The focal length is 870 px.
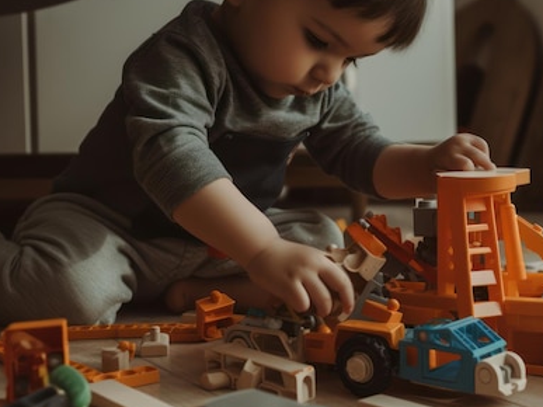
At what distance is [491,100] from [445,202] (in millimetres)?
2144

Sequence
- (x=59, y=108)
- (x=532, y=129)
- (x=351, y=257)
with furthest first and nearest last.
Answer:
(x=532, y=129), (x=59, y=108), (x=351, y=257)

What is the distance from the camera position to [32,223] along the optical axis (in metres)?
1.02

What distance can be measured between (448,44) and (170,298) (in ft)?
3.04

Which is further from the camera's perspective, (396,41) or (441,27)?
(441,27)

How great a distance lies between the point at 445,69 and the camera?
1.70 m

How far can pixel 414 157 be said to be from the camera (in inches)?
37.4

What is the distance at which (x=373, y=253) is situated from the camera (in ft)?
2.24

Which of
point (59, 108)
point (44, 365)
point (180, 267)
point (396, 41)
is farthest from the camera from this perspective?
point (59, 108)

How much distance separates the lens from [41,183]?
5.12 feet

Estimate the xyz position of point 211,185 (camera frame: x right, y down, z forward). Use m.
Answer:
(-0.05, -0.01, 0.72)

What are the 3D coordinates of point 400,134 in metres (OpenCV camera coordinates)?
(0.25, -0.13, 1.66)

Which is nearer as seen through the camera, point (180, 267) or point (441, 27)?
point (180, 267)

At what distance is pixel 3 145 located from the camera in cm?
150

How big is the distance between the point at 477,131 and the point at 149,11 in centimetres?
151

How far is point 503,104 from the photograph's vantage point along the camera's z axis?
2.66m

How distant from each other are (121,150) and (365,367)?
48 cm

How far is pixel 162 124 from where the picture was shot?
30.3 inches

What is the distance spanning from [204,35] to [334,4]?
0.57 feet

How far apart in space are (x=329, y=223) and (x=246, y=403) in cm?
62

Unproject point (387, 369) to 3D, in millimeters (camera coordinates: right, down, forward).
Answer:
(81, 116, 602)

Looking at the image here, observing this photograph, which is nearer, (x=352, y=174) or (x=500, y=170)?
(x=500, y=170)

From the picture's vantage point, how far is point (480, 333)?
23.3 inches
